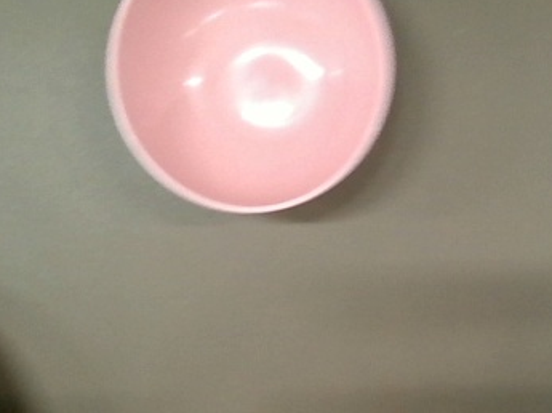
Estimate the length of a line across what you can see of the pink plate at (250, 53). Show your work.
Real size: about 14.0 cm
Opposite edges: (108, 66), (394, 66)
Apparent size = 394 - 108 = 286 px
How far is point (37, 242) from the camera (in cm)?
36.6
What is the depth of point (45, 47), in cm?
35.2
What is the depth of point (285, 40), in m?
0.339
